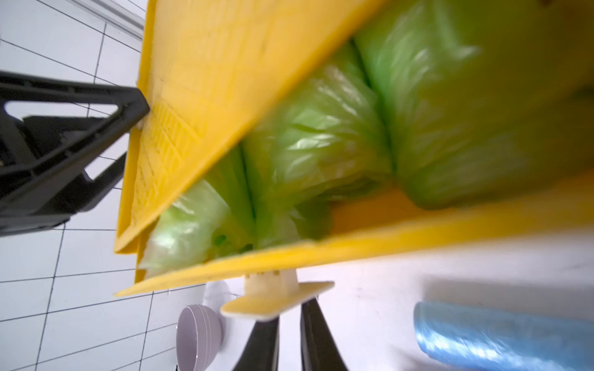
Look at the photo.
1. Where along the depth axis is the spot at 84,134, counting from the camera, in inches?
It's roughly 4.6 inches from the lens.
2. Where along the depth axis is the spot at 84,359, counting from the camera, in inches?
It's roughly 16.4 inches from the lens.
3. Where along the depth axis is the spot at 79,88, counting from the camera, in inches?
It's roughly 4.7 inches from the lens.
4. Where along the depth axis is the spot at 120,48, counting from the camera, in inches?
It's roughly 17.5 inches from the lens.
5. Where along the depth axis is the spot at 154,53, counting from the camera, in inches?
It's roughly 5.8 inches from the lens.
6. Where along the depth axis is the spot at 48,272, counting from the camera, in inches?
It's roughly 14.9 inches from the lens.
